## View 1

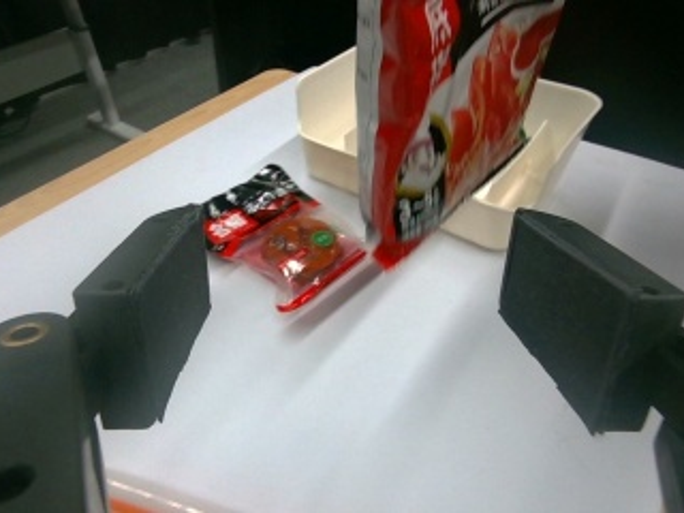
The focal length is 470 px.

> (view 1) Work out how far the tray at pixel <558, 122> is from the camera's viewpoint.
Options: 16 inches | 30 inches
16 inches
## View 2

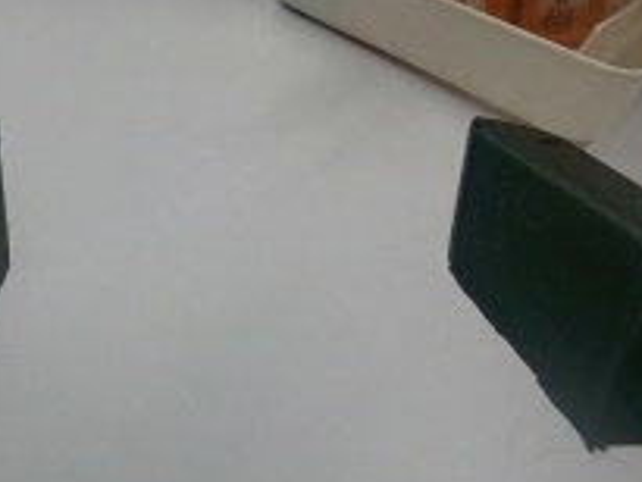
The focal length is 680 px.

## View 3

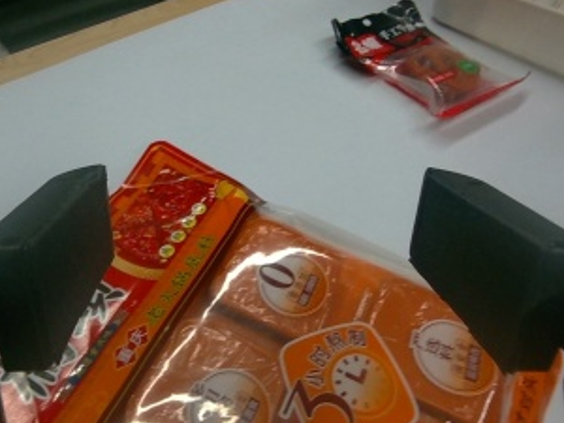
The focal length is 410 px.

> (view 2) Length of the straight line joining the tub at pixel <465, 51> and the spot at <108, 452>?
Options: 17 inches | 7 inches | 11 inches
11 inches
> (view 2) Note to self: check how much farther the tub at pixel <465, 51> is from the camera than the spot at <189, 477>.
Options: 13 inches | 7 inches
7 inches
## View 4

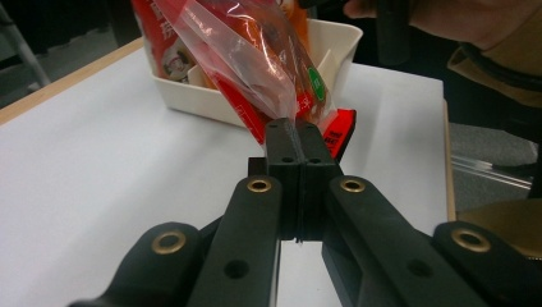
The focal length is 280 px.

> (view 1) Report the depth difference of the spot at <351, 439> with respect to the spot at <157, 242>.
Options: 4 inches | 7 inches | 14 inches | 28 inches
7 inches
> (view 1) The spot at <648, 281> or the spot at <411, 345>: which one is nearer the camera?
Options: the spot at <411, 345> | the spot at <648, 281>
the spot at <648, 281>
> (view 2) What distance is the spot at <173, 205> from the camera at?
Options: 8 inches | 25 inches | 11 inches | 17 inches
11 inches
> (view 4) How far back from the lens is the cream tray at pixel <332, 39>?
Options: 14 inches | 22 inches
14 inches
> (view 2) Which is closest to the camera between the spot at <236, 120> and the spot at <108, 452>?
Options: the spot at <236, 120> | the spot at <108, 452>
the spot at <108, 452>
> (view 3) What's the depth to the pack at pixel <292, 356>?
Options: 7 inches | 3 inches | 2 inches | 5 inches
7 inches
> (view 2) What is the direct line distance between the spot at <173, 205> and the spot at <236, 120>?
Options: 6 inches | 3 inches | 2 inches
3 inches
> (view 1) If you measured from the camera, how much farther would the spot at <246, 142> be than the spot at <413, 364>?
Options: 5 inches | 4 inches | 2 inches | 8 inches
8 inches
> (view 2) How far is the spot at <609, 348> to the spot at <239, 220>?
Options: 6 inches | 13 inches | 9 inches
9 inches
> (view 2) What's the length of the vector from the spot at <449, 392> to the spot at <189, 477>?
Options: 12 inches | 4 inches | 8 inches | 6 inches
4 inches
